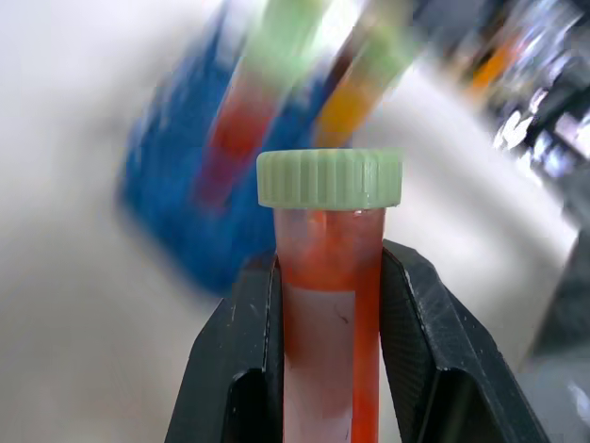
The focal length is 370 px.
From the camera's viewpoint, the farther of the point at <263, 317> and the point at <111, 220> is the point at <111, 220>.
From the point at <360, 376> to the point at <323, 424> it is 1.5 centimetres.
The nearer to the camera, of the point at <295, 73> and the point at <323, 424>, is the point at <323, 424>.
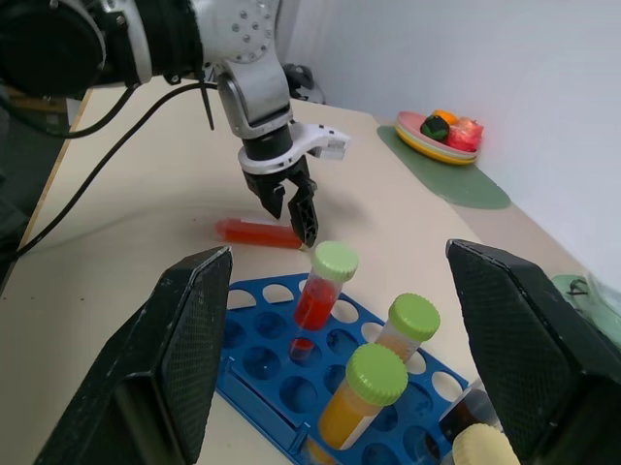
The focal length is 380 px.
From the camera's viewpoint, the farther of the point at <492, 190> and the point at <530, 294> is the point at <492, 190>.
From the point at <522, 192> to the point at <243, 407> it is 67.8 centimetres.
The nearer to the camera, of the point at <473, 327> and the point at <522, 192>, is the point at <473, 327>.
